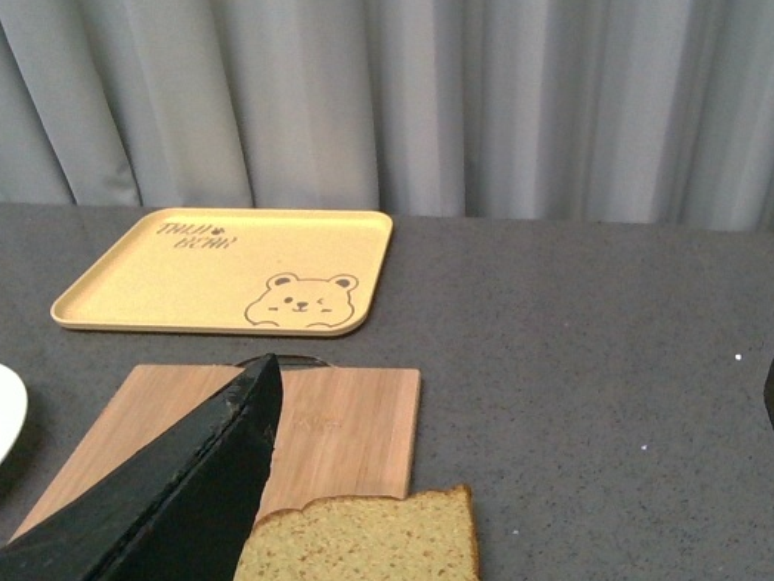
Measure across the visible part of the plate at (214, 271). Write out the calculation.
Actual span ≈ 31.1 cm
Edges: (90, 268), (379, 274)
Span in pixels = √((379 − 90)² + (274 − 268)²) = 289 px
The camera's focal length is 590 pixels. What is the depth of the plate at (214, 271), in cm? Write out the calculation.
Depth = focal length × actual span ÷ span in pixels = 590 × 31.1 ÷ 289 = 63.5 cm
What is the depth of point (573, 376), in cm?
49.0
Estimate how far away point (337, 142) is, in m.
0.69
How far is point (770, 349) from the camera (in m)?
0.52
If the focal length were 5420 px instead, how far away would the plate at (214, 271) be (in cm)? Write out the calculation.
Depth = focal length × actual span ÷ span in pixels = 5420 × 31.1 ÷ 289 = 583.3 cm
